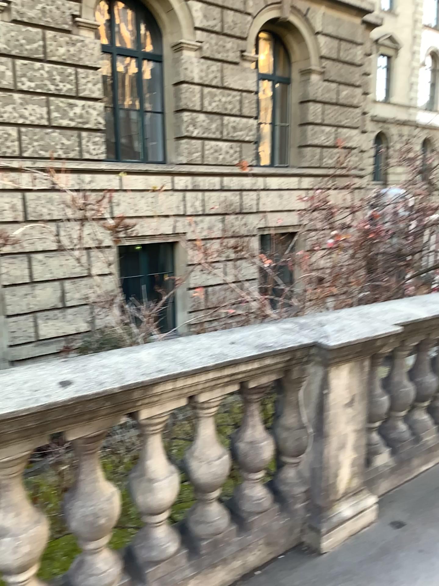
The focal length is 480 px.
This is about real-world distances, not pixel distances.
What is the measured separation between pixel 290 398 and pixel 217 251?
1290 millimetres

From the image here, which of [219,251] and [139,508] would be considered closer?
[139,508]

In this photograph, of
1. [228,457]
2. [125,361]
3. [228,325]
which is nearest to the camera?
[125,361]

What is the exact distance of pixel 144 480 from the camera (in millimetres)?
1823

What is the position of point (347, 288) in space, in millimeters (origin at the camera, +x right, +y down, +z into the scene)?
(761, 11, 2854)

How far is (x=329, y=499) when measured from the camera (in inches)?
90.8

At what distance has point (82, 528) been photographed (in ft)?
5.48

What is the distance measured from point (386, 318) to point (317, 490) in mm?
884

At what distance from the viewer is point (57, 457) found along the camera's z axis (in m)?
2.19

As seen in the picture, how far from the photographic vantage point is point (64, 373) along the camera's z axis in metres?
1.52

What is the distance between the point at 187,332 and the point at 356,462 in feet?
3.54

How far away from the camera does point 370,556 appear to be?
2.26 meters

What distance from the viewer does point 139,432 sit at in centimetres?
184

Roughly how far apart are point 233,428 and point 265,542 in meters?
0.53

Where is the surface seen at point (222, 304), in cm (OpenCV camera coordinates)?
(2, 11, 290)

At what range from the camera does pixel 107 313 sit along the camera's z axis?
251 centimetres

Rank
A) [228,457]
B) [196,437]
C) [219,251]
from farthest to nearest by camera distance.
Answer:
[219,251] → [228,457] → [196,437]

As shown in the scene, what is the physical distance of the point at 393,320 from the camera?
7.73ft

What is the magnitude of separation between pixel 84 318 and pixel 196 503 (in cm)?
119

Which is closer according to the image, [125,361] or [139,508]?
[125,361]

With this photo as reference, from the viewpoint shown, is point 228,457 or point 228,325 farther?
point 228,325

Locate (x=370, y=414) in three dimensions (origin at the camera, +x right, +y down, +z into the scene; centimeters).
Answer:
(87, 73, 277)

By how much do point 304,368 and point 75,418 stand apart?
107cm
